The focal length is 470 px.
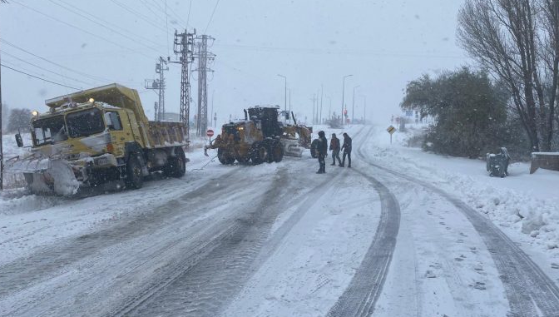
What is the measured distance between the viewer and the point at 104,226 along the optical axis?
8.33 m

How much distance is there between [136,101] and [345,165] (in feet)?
35.5

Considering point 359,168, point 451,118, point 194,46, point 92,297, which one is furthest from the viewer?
point 194,46

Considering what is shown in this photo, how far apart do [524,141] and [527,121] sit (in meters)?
4.68

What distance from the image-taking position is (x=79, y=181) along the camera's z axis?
38.6 ft

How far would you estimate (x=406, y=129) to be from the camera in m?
76.9

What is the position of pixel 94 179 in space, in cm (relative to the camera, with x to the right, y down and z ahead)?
(-510, 57, 1279)

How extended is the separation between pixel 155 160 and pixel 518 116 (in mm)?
22099

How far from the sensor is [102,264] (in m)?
6.02

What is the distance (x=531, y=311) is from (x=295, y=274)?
2.42 metres

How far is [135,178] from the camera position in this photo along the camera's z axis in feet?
44.2

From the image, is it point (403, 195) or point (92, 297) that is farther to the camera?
point (403, 195)

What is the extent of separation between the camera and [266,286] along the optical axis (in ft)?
16.9

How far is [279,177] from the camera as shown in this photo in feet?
54.5

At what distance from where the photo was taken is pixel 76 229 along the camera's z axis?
26.6 ft

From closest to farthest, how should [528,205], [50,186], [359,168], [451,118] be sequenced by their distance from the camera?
[528,205]
[50,186]
[359,168]
[451,118]

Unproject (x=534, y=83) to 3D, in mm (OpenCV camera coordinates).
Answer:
(12869, -3782, 23939)

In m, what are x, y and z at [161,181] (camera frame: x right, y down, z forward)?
(-4.04, 0.80, 15.99)

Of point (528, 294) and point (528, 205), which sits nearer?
point (528, 294)

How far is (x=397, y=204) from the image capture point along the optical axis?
35.9 feet

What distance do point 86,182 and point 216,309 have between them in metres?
9.03

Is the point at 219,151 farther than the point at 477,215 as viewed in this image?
Yes

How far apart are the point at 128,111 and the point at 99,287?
9878 mm
